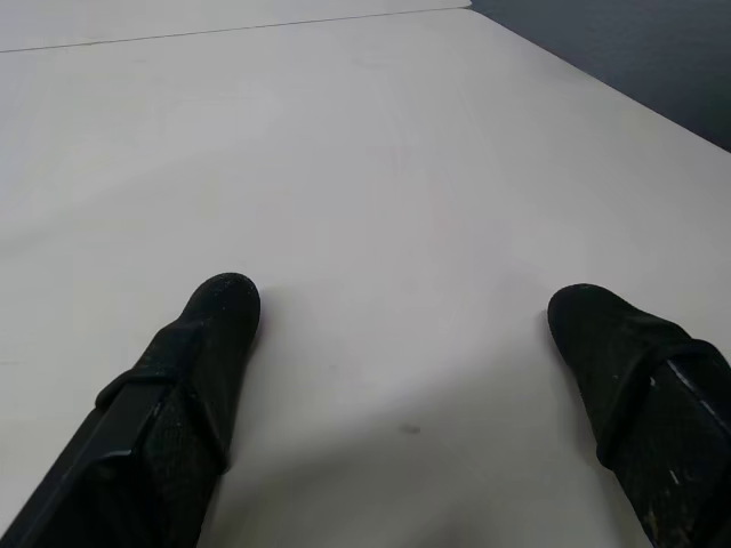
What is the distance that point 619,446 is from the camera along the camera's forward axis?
0.074 m

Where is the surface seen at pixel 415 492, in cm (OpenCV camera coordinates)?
(1.0, 3.9, 8.1)

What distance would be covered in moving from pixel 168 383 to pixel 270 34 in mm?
208

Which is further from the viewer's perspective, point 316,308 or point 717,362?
point 316,308

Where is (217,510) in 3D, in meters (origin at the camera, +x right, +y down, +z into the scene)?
(-0.024, 0.040, 0.076)

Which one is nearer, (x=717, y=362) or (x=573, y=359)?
(x=717, y=362)

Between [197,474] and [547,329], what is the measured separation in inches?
3.25

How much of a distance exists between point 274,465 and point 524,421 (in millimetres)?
51

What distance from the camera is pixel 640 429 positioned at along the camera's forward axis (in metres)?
0.069

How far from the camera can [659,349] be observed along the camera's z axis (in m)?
0.065

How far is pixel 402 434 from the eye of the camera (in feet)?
0.289

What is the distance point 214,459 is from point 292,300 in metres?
0.042

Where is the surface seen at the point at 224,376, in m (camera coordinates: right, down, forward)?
(-0.023, 0.017, 0.077)

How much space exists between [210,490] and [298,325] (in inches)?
1.54

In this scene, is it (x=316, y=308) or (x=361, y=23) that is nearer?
(x=316, y=308)

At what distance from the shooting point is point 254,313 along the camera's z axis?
0.320ft

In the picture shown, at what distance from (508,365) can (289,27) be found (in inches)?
8.23

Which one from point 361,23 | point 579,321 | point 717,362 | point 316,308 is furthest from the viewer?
point 361,23

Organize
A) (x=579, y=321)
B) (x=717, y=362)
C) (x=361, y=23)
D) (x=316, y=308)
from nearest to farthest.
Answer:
(x=717, y=362)
(x=579, y=321)
(x=316, y=308)
(x=361, y=23)

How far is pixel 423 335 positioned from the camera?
10.4cm

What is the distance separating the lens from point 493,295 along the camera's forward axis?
113 millimetres

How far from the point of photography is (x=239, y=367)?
0.089 metres

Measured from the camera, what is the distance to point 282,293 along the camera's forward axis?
0.109 metres
